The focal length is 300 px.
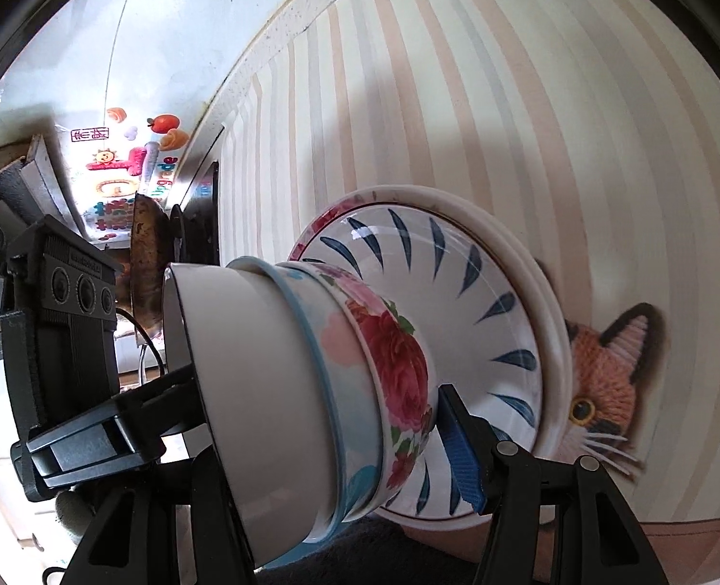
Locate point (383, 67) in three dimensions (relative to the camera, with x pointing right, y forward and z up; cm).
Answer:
(1.7, 18.0, 17.4)

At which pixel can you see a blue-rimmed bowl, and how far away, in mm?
(313,352), 72 mm

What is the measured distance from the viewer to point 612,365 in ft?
0.325

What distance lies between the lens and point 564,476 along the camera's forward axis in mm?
58

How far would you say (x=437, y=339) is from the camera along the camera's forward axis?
15.1 cm

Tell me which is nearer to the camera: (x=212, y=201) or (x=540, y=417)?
(x=540, y=417)

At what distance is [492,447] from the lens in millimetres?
74

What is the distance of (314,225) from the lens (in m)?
0.179

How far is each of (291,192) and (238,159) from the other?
0.178 m

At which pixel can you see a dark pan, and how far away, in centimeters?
(148,256), 37.7 centimeters

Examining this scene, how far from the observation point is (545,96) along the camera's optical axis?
10.7 centimetres

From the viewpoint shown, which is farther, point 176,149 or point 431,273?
point 176,149

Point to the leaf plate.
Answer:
[486, 318]

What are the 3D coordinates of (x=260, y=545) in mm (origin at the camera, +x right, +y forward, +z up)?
(-25, 49, -60)

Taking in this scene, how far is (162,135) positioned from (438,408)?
608 mm

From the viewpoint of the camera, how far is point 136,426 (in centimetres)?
5.3

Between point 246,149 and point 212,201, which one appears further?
point 212,201

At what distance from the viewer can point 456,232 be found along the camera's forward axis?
0.377 feet

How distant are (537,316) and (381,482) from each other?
77 millimetres

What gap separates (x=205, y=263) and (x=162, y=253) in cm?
8.9

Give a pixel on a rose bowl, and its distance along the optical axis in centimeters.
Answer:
(400, 366), 8.5 centimeters
